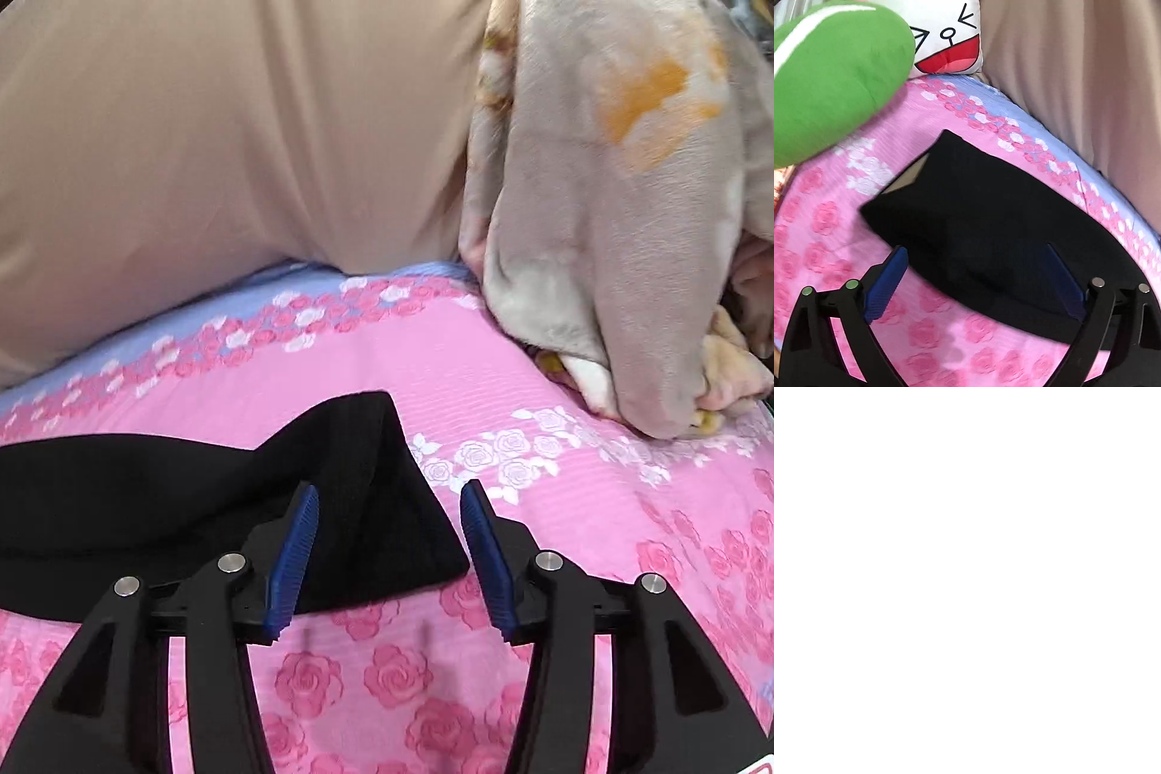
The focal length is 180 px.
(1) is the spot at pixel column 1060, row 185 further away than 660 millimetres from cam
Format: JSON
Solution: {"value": false}
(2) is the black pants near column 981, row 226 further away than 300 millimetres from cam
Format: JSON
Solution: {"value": false}
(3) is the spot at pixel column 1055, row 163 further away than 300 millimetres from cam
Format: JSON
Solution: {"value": true}
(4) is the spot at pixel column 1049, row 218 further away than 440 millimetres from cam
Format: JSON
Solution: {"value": false}
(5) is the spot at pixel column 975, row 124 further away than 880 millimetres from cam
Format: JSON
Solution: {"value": false}
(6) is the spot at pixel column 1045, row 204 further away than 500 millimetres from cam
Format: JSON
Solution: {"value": false}
